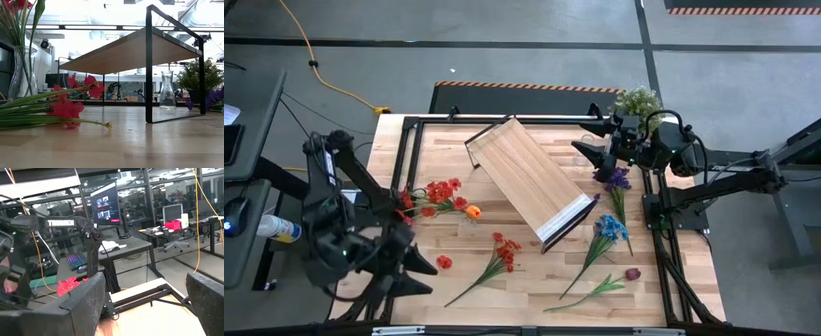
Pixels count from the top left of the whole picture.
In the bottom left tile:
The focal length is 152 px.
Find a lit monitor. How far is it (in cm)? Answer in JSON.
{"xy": [104, 204], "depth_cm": 129.9}
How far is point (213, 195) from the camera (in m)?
4.418
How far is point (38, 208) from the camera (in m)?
3.206
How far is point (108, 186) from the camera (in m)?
1.155
